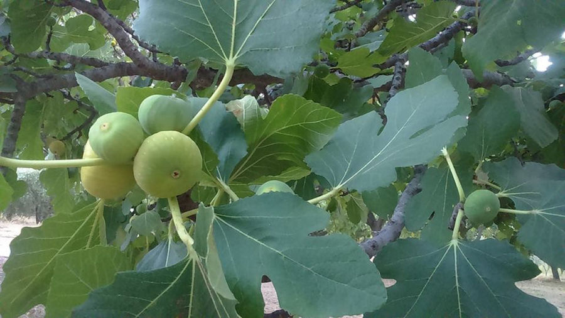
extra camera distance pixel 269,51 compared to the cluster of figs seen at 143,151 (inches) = 3.3
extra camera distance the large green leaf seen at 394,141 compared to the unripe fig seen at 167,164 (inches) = 4.2
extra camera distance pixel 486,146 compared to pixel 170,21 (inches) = 9.9
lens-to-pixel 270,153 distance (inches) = 22.6
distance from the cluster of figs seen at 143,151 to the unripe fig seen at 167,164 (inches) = 0.8
